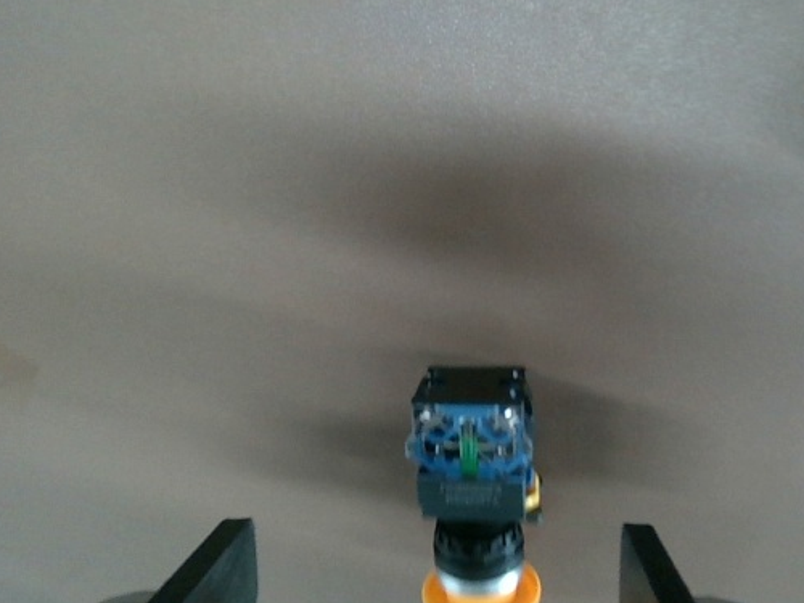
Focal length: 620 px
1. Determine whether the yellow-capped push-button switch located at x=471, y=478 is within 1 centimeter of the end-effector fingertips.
no
